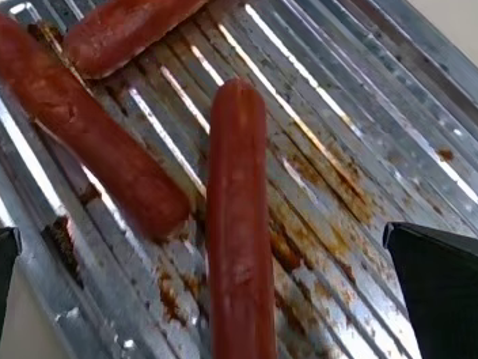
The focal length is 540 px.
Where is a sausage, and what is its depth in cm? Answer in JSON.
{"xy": [239, 267], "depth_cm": 13.6}
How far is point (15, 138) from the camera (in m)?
0.17
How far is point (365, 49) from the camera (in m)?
0.18
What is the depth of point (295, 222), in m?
0.15
